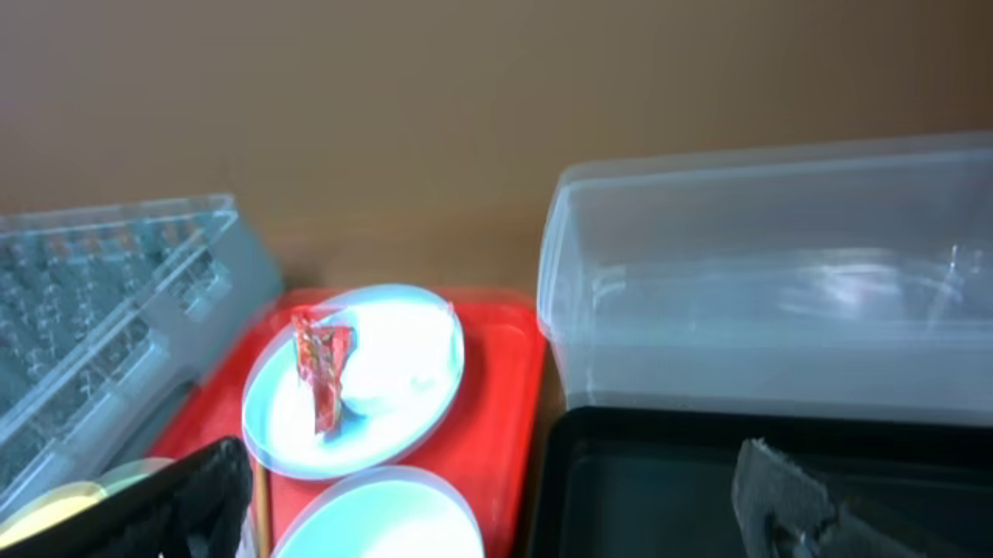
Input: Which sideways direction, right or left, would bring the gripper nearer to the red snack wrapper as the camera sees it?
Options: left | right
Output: left
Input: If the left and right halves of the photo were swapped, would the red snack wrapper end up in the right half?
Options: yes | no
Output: yes
